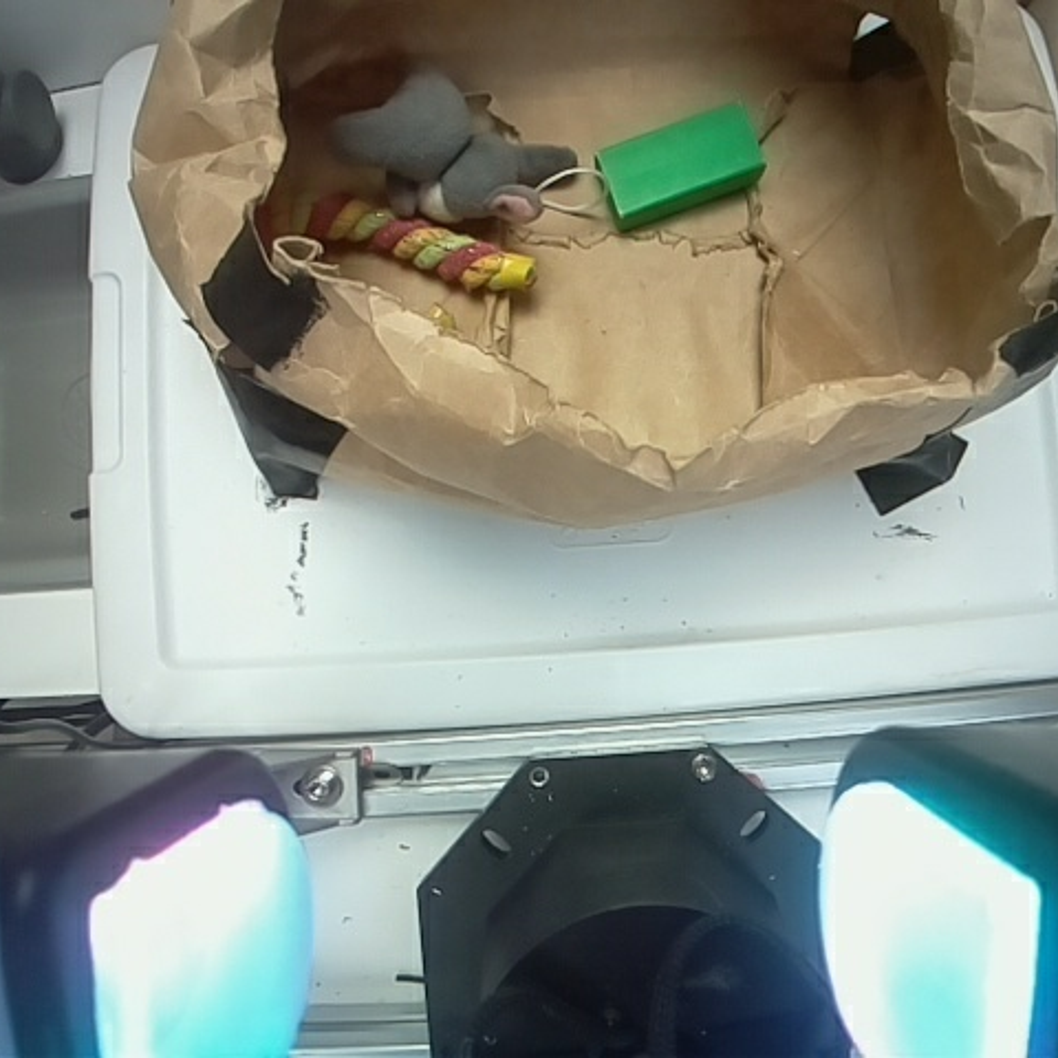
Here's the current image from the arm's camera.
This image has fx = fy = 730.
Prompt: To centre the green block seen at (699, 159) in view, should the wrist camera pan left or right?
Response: right

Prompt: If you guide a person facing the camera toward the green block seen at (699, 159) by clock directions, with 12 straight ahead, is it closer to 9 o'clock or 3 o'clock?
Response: 9 o'clock

